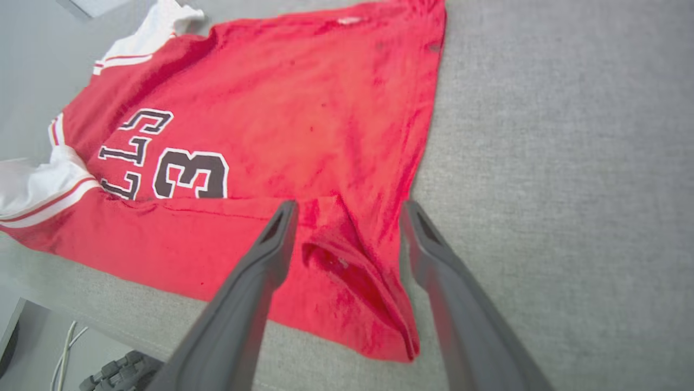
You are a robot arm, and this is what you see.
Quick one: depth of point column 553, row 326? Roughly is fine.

approximately 12 cm

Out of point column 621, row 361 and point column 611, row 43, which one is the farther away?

point column 611, row 43

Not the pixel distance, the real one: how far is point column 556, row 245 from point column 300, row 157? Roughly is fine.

approximately 16 cm

